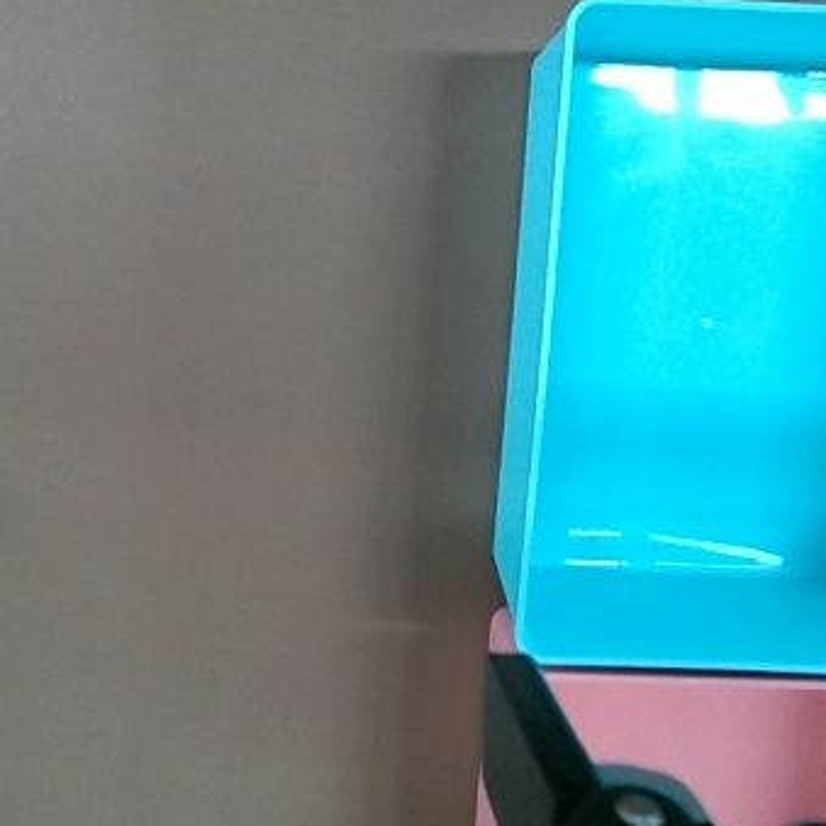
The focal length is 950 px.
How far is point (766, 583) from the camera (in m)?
0.552
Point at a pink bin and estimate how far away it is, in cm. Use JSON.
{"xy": [773, 754], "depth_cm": 57.5}
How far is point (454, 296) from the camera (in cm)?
53.9
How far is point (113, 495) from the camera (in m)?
0.558
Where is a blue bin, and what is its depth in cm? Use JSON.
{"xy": [785, 252], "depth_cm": 53.3}
